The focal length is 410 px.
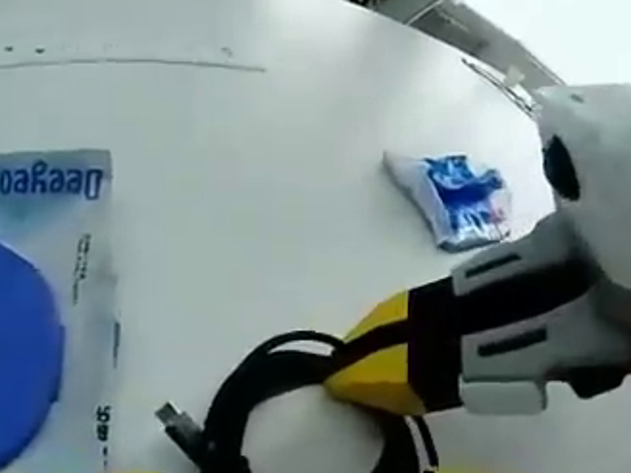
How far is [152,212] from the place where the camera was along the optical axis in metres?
0.21

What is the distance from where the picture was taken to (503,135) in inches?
27.47

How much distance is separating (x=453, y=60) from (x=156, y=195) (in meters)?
1.11

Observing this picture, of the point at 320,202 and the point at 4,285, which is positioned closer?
the point at 4,285

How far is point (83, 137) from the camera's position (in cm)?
23.1

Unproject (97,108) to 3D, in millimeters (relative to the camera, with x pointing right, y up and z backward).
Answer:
(-156, 99, -255)

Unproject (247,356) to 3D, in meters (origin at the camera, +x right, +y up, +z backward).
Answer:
(-0.030, -0.053, -0.171)

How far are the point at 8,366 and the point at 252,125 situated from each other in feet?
0.83

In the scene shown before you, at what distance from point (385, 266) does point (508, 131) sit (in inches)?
25.73

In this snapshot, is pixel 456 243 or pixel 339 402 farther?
pixel 456 243

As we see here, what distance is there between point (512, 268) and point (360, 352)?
3.11 inches

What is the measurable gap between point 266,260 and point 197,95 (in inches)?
7.01

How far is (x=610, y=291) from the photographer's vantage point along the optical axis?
10.5cm

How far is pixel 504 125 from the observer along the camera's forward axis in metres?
0.77

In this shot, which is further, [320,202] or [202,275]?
[320,202]

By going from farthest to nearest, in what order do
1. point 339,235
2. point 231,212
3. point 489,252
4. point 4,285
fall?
1. point 339,235
2. point 231,212
3. point 489,252
4. point 4,285

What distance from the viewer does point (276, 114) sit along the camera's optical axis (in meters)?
0.35

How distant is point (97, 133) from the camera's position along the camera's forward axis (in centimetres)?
23.7

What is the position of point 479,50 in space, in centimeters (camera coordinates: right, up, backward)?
(104.3, 121.6, -225.3)

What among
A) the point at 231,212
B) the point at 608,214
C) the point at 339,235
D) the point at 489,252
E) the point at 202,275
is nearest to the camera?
the point at 608,214

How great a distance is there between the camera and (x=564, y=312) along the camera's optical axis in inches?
4.90

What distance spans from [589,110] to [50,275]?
0.699ft

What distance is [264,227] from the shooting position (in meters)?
0.24
